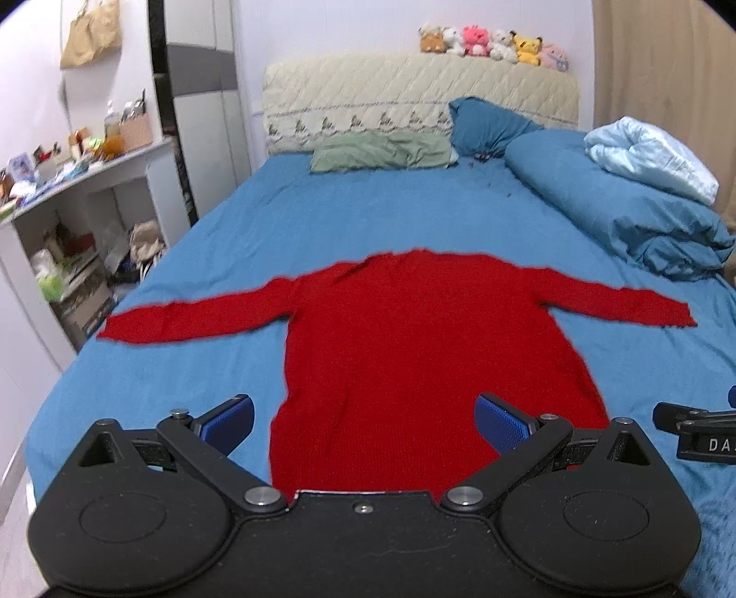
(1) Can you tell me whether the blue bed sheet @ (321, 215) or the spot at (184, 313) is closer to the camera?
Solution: The spot at (184, 313).
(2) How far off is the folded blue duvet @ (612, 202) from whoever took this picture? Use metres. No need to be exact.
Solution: 0.66 m.
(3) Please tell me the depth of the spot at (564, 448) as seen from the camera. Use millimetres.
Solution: 86 mm.
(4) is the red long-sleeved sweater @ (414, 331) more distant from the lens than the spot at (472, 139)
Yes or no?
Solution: No.
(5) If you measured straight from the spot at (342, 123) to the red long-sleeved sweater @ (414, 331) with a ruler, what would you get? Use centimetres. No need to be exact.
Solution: 154 cm.
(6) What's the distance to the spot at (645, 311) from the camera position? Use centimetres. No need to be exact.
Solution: 52 cm.
